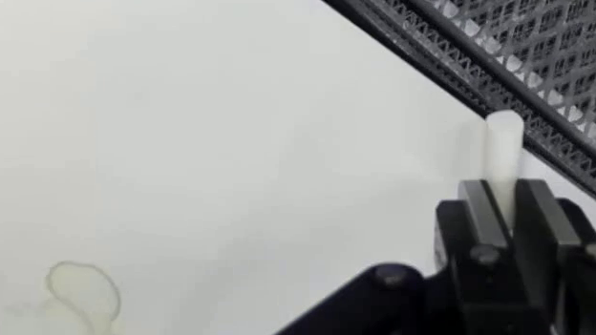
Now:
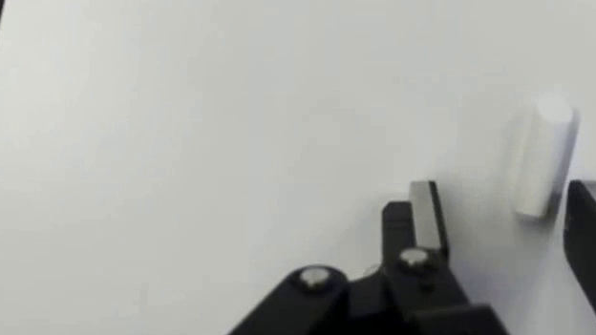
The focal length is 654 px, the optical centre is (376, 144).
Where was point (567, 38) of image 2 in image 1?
[318, 123]
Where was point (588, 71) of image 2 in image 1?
[327, 160]
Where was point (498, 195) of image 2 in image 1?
[205, 240]
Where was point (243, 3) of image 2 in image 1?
out of view
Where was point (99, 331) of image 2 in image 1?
out of view
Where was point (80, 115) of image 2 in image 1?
out of view
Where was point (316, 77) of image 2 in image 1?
[62, 71]
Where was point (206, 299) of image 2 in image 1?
out of view
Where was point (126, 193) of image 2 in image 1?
out of view
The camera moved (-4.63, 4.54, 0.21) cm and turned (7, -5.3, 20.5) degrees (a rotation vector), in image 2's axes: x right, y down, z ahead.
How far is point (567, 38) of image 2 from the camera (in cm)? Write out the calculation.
In image 1: (318, 123)
Lens distortion: small
Corrected for the turn = (318, 123) rotated by (-7, 5.3, -20.5) degrees = (388, 212)
Parallax in x = 388 − 567 = -179 px
Pixels from centre = 388 − 376 = 12 px
Depth = (focal length × move right − pixels from centre × move ahead) ÷ parallax = (654 × (-4.63) − 12 × 0.21) ÷ (-179) = (-3028.02 − 2.52) ÷ (-179) = -3030.54 ÷ (-179) = 16.9 cm
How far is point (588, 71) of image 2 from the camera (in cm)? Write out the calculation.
In image 1: (327, 160)
Lens distortion: small
Corrected for the turn = (327, 160) rotated by (-7, 5.3, -20.5) degrees = (409, 244)
Parallax in x = 409 − 588 = -179 px
Pixels from centre = 409 − 376 = 33 px
Depth = (focal length × move right − pixels from centre × move ahead) ÷ parallax = (654 × (-4.63) − 33 × 0.21) ÷ (-179) = (-3028.02 − 6.93) ÷ (-179) = -3034.95 ÷ (-179) = 17.0 cm
